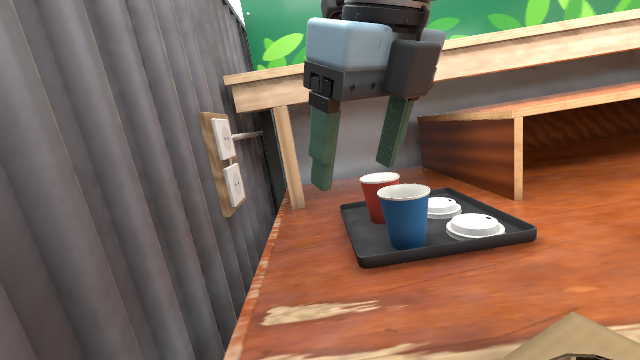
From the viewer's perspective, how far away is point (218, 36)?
72.0cm

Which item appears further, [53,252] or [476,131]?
[476,131]

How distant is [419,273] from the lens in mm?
354

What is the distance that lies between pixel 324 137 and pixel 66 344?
0.27 meters

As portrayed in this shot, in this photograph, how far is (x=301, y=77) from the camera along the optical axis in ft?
2.11

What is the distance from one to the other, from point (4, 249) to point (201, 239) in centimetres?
27.0

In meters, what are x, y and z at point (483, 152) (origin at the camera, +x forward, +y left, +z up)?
(0.611, -0.387, 0.065)

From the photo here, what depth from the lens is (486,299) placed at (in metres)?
0.29

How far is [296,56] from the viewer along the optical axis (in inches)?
38.59

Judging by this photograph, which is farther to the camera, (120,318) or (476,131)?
(476,131)

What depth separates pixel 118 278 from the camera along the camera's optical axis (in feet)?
0.90

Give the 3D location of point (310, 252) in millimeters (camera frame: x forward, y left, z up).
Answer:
(462, 17, -130)

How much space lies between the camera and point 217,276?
1.531 ft

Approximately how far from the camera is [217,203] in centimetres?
51.6

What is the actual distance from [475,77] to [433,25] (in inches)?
9.91

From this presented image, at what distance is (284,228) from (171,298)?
0.29 meters

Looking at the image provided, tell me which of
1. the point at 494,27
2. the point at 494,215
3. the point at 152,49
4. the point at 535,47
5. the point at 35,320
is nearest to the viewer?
the point at 35,320

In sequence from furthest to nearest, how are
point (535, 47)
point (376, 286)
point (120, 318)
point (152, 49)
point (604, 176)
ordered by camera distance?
point (535, 47), point (604, 176), point (152, 49), point (376, 286), point (120, 318)

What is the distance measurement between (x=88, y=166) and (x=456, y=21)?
1187mm

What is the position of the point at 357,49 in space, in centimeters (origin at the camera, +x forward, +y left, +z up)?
(16.4, -2.4, 8.3)

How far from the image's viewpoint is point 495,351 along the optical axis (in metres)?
0.23

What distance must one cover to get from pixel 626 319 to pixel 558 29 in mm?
696

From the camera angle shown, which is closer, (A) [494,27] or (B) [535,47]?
(B) [535,47]
